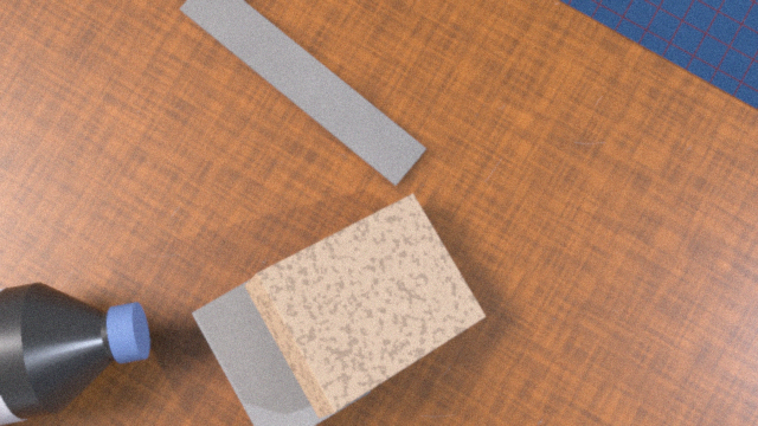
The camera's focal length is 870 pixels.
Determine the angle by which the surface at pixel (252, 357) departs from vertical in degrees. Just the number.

90

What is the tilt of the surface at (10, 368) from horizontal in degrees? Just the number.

13

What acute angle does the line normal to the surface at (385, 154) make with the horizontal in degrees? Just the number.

90

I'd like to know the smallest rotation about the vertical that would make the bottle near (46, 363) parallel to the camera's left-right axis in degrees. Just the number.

10

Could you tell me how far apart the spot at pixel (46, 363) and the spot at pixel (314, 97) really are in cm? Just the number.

20.2

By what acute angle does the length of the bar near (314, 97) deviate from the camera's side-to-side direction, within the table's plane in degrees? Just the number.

40

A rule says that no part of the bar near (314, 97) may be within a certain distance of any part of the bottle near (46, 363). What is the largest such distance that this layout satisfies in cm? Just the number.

14.1

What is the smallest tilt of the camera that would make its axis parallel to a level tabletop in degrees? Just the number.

83

